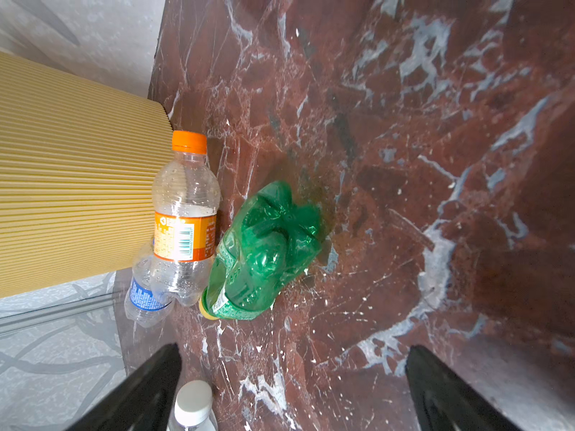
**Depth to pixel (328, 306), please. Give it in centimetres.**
It's 16.5 cm away.

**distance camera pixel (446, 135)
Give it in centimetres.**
The camera is 11.2 cm from pixel (446, 135).

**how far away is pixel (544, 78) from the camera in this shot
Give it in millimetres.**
Depth: 89 mm.

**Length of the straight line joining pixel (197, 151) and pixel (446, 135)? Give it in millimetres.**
Somewhere around 195 mm.

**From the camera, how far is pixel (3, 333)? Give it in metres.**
Close to 0.650 m.

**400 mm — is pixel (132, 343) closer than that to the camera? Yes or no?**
No.

